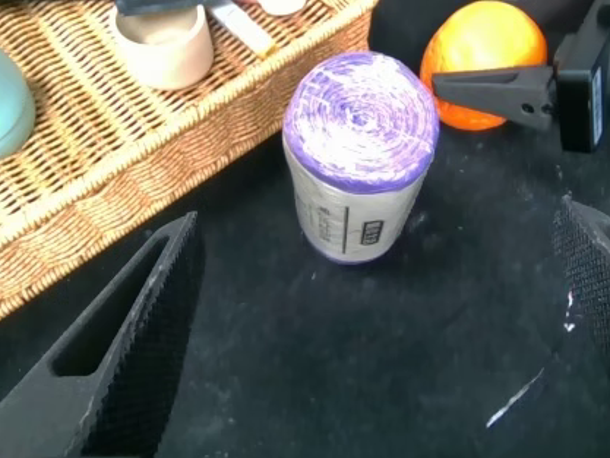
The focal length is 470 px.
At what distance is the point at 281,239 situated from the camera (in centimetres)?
29.5

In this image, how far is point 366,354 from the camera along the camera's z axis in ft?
0.89

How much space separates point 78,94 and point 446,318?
276 millimetres

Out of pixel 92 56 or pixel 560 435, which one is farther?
pixel 92 56

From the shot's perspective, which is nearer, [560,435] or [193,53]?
[560,435]

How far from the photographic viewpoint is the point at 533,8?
0.28 meters

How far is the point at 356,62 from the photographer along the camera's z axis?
0.20m

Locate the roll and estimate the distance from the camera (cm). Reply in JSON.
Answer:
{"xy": [356, 160], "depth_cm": 18.2}

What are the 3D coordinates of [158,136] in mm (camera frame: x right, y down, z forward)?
(-73, -46, 243)

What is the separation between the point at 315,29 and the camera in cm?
26.3

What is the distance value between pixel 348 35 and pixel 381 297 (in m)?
0.16

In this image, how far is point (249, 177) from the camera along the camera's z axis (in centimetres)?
30.9

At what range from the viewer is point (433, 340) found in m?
0.27

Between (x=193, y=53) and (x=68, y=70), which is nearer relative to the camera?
(x=193, y=53)

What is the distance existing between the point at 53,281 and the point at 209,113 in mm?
138

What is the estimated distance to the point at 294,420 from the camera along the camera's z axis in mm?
258

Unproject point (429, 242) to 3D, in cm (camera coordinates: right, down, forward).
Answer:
(7.8, 0.8, 29.2)

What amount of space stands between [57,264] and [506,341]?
26.3 cm
